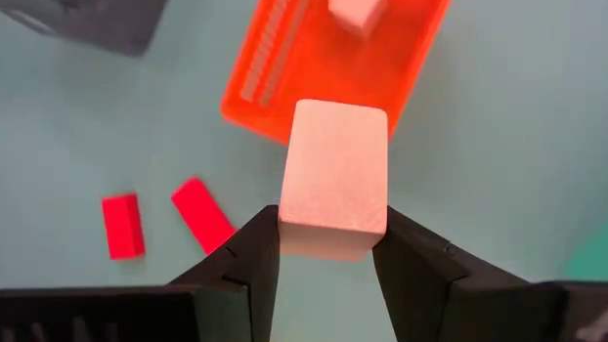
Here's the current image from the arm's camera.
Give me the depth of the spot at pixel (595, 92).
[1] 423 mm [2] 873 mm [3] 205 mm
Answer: [3] 205 mm
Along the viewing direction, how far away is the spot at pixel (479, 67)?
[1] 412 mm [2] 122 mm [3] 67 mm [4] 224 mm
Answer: [4] 224 mm
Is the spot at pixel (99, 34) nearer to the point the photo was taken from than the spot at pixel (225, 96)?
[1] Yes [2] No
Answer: [2] No
